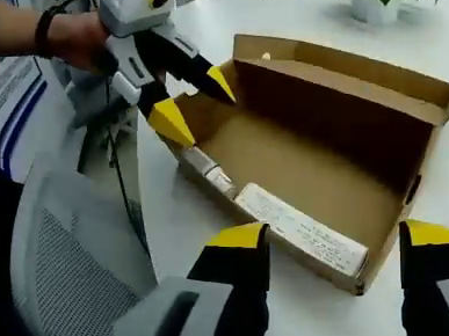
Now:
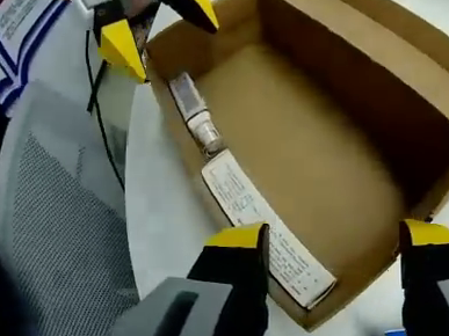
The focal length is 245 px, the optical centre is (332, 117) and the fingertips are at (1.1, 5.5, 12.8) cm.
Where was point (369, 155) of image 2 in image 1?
[358, 173]
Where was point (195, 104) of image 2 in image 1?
[207, 163]
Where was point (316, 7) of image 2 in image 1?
[288, 68]
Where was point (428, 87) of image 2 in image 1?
[390, 101]
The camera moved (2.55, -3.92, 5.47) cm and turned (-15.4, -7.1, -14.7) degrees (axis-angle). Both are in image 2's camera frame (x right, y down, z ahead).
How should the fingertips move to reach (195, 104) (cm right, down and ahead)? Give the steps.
Same point in image 1: (207, 163)
Lens distortion: large, but it has little effect on this depth
With the camera's turn undone = (207, 163) rotated by (15.4, 7.1, 14.7) degrees = (244, 69)
Parallax in x = 244 - 195 = 49 px
Pixels from centre = 244 - 332 = -88 px
Depth = (focal length * move right - pixels from centre * move ahead) / parallax = (245 * 2.55 - (-88) * 5.47) / 49 = (624.75 - (-481.36)) / 49 = 1106.11 / 49 = 22.6 cm
Right of the camera: about -14.3 cm
Down from the camera: about -1.3 cm
Offset = (right, down, depth) - fingertips = (-14.3, -1.3, 22.6) - (1.1, 5.5, 12.8) = (-15.4, -6.8, 9.8) cm
Would the fingertips close on that exact spot? no
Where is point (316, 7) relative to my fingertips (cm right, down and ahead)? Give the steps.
Same point in image 1: (288, 68)
Lens distortion: small
With the camera's turn undone = (288, 68) rotated by (15.4, 7.1, 14.7) degrees = (340, -11)
Parallax in x = 340 - 316 = 24 px
Pixels from centre = 340 - 332 = 8 px
Depth = (focal length * move right - pixels from centre * move ahead) / parallax = (245 * 2.55 - 8 * 5.47) / 24 = (624.75 - 43.76) / 24 = 580.99 / 24 = 24.2 cm
Right of the camera: about -1.8 cm
Down from the camera: about -11.7 cm
Offset = (right, down, depth) - fingertips = (-1.8, -11.7, 24.2) - (1.1, 5.5, 12.8) = (-2.9, -17.2, 11.4) cm
Would the fingertips close on that exact spot? no
